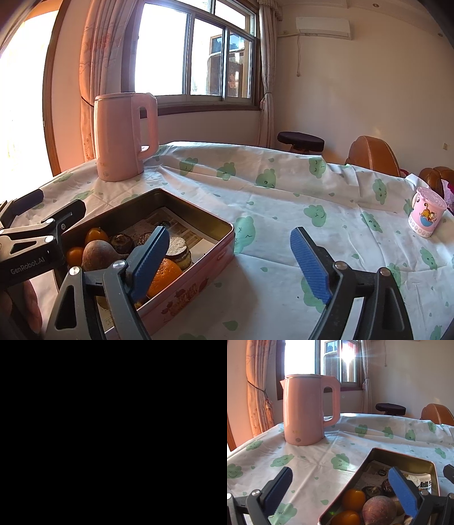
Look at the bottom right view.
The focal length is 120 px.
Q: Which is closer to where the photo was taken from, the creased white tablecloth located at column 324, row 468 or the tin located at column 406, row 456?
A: tin
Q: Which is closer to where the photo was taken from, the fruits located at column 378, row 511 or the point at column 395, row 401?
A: fruits located at column 378, row 511
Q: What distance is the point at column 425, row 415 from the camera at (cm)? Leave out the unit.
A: 154.5
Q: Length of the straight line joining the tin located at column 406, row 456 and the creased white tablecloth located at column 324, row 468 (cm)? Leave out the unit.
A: 17.9
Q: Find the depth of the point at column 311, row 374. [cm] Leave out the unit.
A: 29.0
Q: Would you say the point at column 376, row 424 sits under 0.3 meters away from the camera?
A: no
